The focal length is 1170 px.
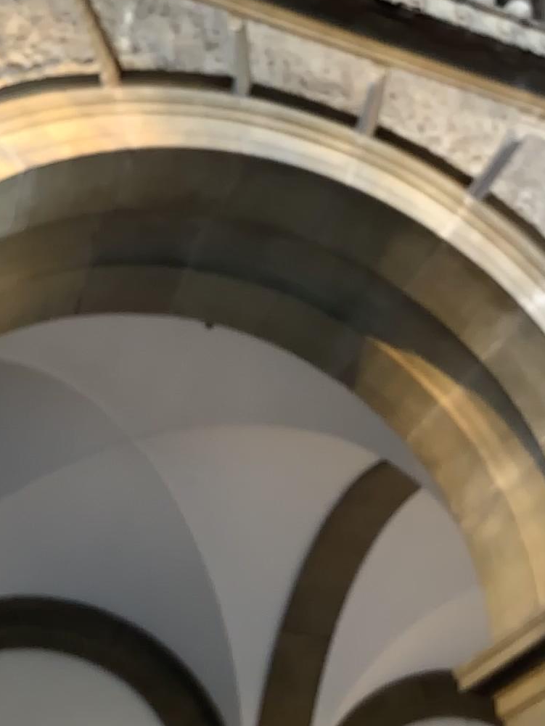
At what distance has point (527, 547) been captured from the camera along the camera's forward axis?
14.7 feet

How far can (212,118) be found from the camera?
418 cm

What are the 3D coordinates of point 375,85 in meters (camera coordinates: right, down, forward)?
(0.39, -1.06, 4.48)

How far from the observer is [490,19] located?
187 inches

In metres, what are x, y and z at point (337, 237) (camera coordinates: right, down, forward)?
(0.25, -0.48, 4.49)

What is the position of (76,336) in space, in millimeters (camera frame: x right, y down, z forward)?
(-808, -112, 4884)

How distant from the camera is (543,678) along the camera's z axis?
4209 millimetres

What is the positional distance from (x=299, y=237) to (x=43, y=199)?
3.46 ft

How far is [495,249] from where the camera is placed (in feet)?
14.1

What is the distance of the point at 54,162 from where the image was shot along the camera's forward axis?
12.6 feet

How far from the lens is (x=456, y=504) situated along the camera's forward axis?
4.92 m

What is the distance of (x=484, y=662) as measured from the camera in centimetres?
453

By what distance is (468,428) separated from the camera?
186 inches
